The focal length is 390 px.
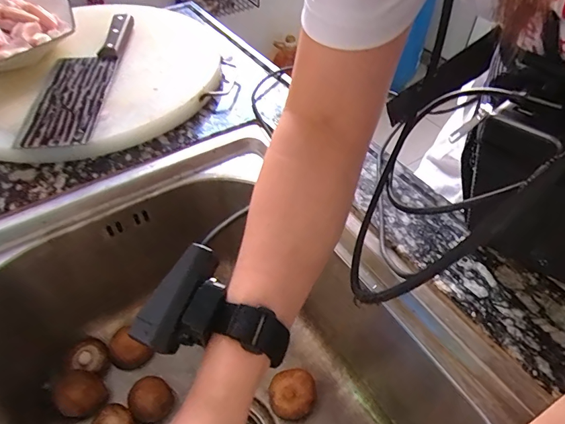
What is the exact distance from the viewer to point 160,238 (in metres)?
0.46

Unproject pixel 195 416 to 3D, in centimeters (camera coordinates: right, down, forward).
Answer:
(-4.9, 11.5, 21.8)

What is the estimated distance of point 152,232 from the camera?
44.9 cm

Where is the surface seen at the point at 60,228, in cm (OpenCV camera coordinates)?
(-22.4, 1.7, 39.2)

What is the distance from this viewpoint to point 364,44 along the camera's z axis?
0.767 feet

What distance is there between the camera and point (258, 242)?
26.3 centimetres

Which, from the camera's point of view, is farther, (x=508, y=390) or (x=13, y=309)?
(x=13, y=309)

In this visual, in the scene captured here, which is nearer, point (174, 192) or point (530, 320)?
point (530, 320)

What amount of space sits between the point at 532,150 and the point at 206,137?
33.8 centimetres

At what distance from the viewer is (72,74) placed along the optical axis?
1.597 ft

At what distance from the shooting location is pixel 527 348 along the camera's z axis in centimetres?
29.2

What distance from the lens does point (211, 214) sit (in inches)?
18.50

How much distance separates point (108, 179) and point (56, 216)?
63 millimetres

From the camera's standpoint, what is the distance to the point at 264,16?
144.8cm

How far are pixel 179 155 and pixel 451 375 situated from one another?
1.139 ft

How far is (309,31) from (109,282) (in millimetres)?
356

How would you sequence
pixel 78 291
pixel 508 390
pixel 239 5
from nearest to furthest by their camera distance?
pixel 508 390 < pixel 78 291 < pixel 239 5

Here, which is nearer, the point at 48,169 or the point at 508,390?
the point at 508,390

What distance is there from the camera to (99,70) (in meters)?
0.51

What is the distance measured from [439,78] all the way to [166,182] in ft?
1.01

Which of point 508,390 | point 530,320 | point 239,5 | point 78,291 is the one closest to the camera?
point 508,390

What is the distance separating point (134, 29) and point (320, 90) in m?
0.46

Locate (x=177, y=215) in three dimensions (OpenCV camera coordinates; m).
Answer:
(-0.123, 0.004, 0.453)
